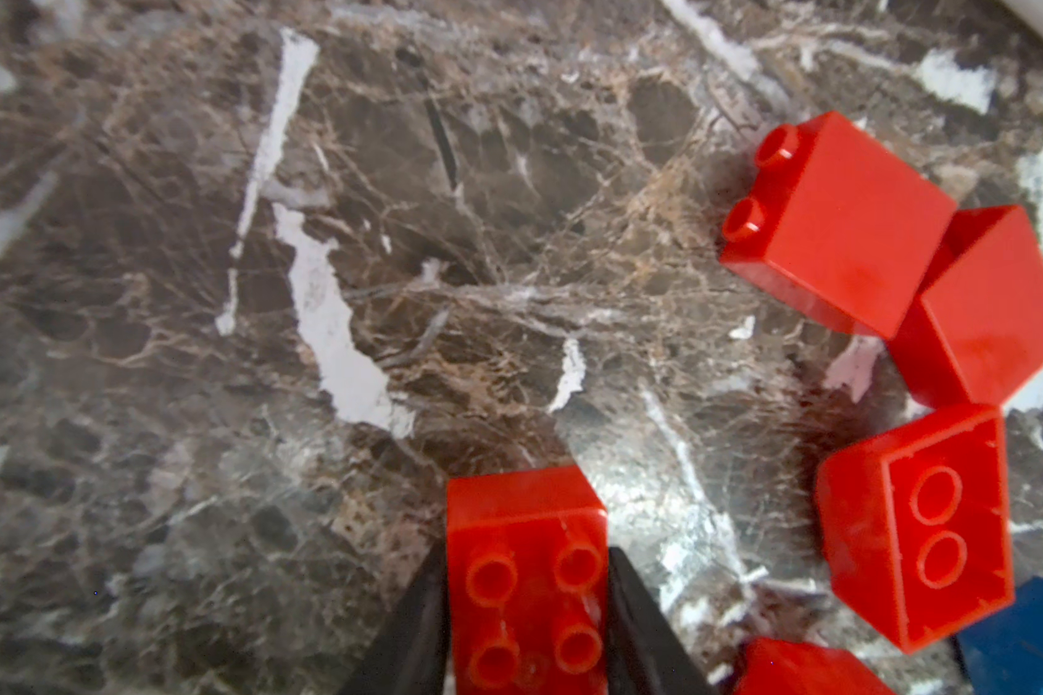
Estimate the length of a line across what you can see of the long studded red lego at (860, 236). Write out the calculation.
Physical size ≈ 4.2 cm
Endpoints: (757, 177), (924, 272)
Size in the image = √((924 - 757)² + (272 - 177)²) = 192 px
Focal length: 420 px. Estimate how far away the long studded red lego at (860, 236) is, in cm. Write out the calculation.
Depth = focal length · physical size / size in the image = 420 · 4.2 / 192 = 9.2 cm
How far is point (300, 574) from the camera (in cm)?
9.3
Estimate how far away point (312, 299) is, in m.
0.086
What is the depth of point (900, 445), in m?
0.089
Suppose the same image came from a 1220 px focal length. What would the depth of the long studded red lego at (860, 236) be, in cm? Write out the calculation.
Depth = focal length · physical size / size in the image = 1220 · 4.2 / 192 = 26.7 cm
